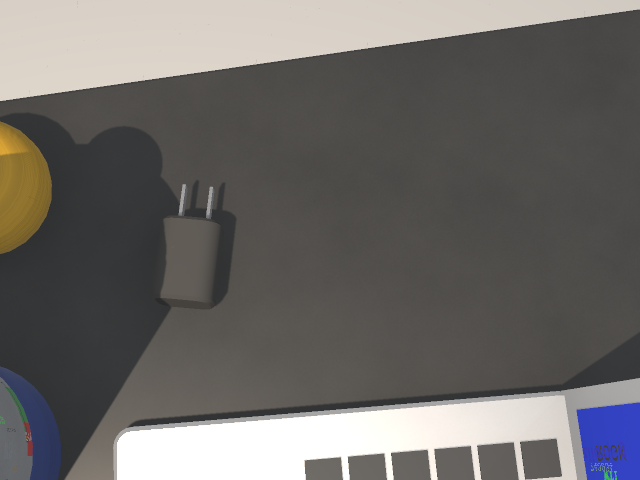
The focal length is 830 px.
Q1. Between the surface at (631,150) and the surface at (586,410), which is further from where the shot was taken?
A1. surface at (631,150)

Q2. what depth is the surface at (307,208) at
Answer in centimetres. A rough figure will do.
A2. 40

Q3. Please report the distance between the lens and the surface at (409,190). Answer in centimetres. A rough figure will do.
A3. 40

Q4. Not the pixel distance, the real one: how far is the surface at (409,190) from the plug @ (188,259) (centimetres)? A rough figure will do.
A4. 11

